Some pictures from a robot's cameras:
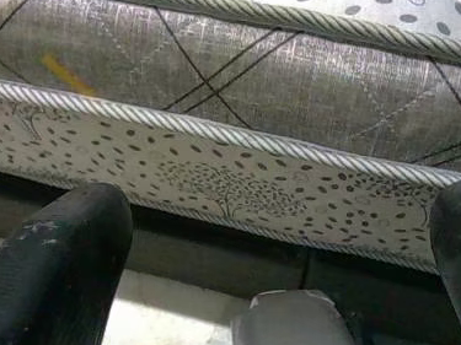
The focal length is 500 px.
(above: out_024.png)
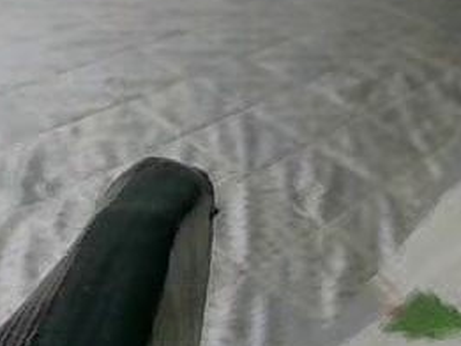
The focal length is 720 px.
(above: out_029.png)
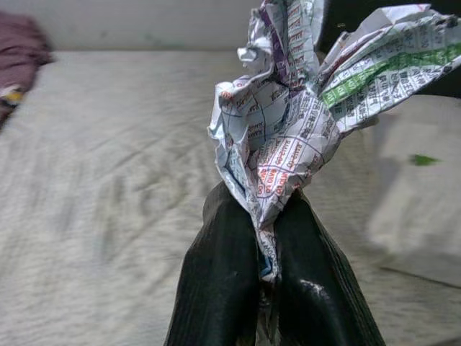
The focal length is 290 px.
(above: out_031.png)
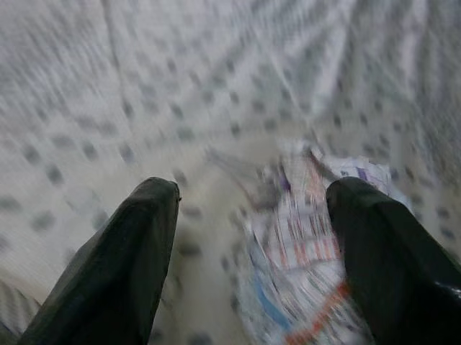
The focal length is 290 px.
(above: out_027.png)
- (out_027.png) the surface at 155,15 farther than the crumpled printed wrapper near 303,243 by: 7 cm.
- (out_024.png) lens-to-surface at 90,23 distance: 27 cm.
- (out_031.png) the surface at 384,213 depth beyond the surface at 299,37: 41 cm.
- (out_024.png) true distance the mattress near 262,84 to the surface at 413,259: 20 cm.
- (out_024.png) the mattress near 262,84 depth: 26 cm.
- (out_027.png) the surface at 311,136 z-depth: 15 cm.
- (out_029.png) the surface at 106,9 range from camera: 101 cm.
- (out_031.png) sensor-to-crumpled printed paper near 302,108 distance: 8 cm.
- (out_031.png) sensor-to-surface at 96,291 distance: 44 cm.
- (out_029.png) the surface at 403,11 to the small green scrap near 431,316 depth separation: 64 cm.
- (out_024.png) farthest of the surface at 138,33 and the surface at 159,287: The surface at 159,287.
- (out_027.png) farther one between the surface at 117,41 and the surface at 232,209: The surface at 117,41.
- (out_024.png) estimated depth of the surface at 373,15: 25 cm.
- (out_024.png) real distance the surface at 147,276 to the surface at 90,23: 39 cm.
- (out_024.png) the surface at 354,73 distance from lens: 24 cm.
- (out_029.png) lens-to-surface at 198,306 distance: 10 cm.
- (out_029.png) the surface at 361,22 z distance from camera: 102 cm.
